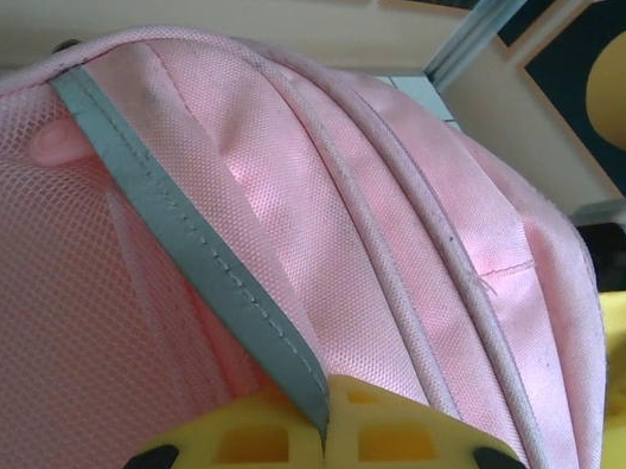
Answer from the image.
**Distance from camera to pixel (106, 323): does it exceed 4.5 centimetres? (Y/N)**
Y

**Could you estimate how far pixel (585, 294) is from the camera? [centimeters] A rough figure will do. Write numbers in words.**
fifteen centimetres

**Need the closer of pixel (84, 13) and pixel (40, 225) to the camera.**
pixel (40, 225)

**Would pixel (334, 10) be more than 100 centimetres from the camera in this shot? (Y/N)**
N

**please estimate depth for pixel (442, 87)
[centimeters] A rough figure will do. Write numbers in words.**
eighty-seven centimetres

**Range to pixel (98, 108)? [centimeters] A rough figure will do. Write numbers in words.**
nine centimetres

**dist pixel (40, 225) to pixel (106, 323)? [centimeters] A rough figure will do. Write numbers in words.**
three centimetres

